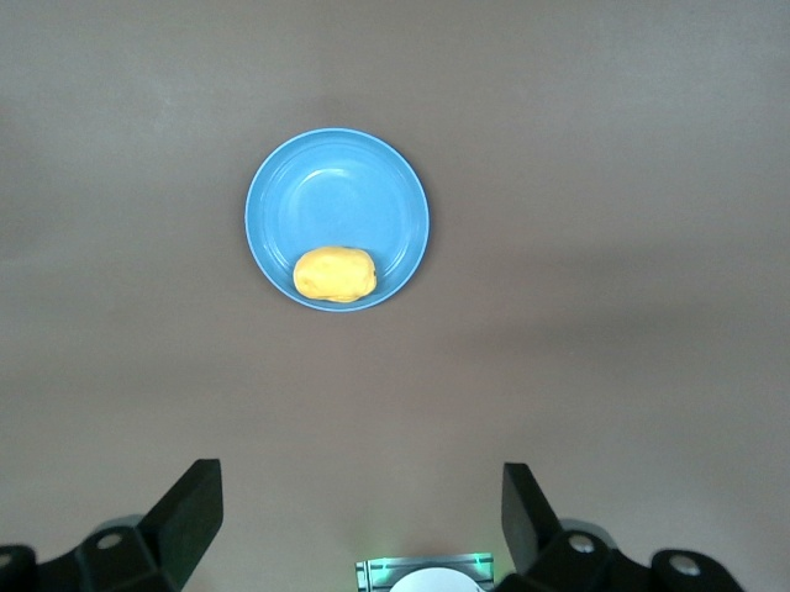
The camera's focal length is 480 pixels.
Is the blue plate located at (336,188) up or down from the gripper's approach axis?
up
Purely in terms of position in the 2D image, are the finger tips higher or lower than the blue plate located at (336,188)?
lower
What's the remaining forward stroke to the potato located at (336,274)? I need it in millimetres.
348
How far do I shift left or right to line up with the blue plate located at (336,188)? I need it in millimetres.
53 to the left
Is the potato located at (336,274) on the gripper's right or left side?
left
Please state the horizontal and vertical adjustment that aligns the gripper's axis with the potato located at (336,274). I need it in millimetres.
51 to the left, then 45 up
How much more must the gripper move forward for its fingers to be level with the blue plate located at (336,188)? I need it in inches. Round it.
15
